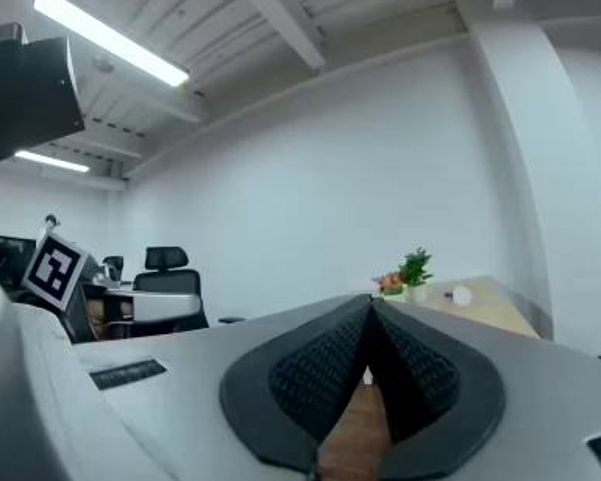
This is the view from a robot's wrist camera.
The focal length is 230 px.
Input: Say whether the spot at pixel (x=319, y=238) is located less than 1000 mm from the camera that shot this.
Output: no
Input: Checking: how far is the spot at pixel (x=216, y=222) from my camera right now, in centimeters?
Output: It's roughly 300.5 cm from the lens.
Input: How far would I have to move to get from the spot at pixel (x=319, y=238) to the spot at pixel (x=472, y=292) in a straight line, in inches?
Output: Straight line: 53.6 in.
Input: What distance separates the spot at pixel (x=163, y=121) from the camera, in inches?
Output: I'd say 138.0 in.
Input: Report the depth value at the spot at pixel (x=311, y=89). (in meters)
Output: Maybe 2.244 m.
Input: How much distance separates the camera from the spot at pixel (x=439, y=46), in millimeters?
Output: I'd estimate 1421 mm.
